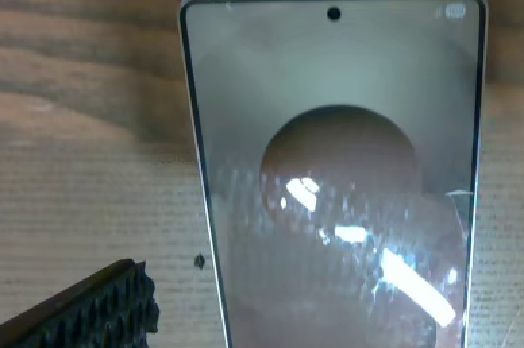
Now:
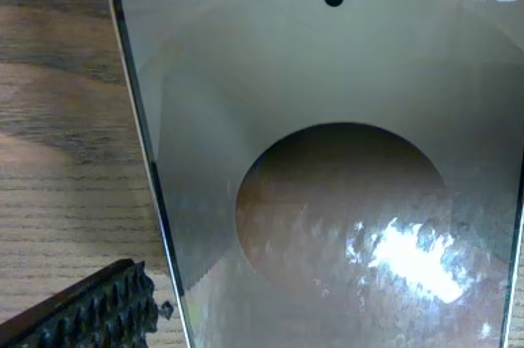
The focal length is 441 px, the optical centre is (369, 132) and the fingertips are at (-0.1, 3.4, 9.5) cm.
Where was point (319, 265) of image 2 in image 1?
[322, 220]
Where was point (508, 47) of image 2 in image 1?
[459, 54]
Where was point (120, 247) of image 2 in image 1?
[168, 206]
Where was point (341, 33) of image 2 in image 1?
[339, 41]
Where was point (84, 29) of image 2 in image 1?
[153, 37]
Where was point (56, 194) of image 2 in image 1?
[124, 165]
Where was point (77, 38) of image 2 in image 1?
[148, 44]
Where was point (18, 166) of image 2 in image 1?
[96, 142]
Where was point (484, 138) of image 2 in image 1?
[444, 121]
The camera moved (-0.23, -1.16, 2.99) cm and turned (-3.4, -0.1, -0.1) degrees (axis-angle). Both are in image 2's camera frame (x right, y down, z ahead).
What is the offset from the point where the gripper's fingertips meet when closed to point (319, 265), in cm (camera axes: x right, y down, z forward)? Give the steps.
Match in image 1: (322, 220)
Lens distortion: small
Without the rotation = (322, 220) rotated by (3.4, 0.1, 0.1) degrees = (323, 193)
Shift in y = 193 - 265 = -72 px
Pixels from centre = 193 - 132 = 61 px
Depth = (focal length × move down - pixels from centre × move ahead) / shift = (441 × (-1.16) - 61 × 2.99) / (-72) = (-511.56 - 182.39) / (-72) = -693.95 / (-72) = 9.6 cm
Right of the camera = (x - centre x) × depth / focal length = (319 - 369) × 9.6 / 441 = -1.1 cm
Down from the camera = (y - centre y) × depth / focal length = (265 - 132) × 9.6 / 441 = 2.9 cm
Offset = (right, down, depth) - fingertips = (-1.1, 2.9, 9.6) - (-0.1, 3.4, 9.5) = (-1.0, -0.5, 0.1) cm
If I closed now, would that point be between the fingertips? yes
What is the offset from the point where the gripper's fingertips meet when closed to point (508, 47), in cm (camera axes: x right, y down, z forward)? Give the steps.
Match in image 1: (459, 54)
Lens distortion: small
Without the rotation = (459, 54) rotated by (3.4, 0.1, 0.1) degrees = (461, 27)
Shift in x = 461 - 508 = -47 px
Pixels from centre = 461 - 369 = 92 px
Depth = (focal length × move right - pixels from centre × move ahead) / shift = (441 × (-0.23) - 92 × 2.99) / (-47) = (-101.43 - 275.08) / (-47) = -376.51 / (-47) = 8.0 cm
Right of the camera = (x - centre x) × depth / focal length = (508 - 369) × 8.0 / 441 = 2.5 cm
Down from the camera = (y - centre y) × depth / focal length = (47 - 132) × 8.0 / 441 = -1.5 cm
Offset = (right, down, depth) - fingertips = (2.5, -1.5, 8.0) - (-0.1, 3.4, 9.5) = (2.6, -4.9, -1.5) cm
If I closed now, would that point be between the fingertips? no
